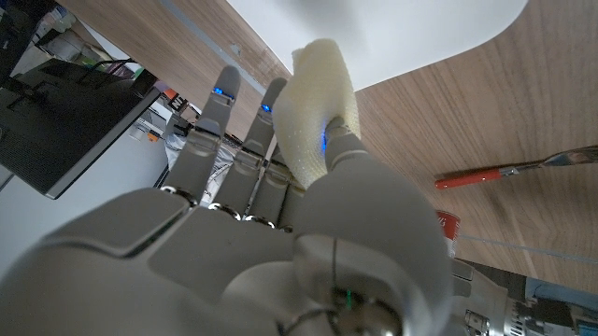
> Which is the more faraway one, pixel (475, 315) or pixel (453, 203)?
Pixel (453, 203)
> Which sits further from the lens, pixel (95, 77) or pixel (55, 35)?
Pixel (55, 35)
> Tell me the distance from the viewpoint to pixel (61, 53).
789 mm
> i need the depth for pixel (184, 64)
378 mm
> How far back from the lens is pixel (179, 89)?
469 mm
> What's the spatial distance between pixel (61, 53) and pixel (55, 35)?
57 mm
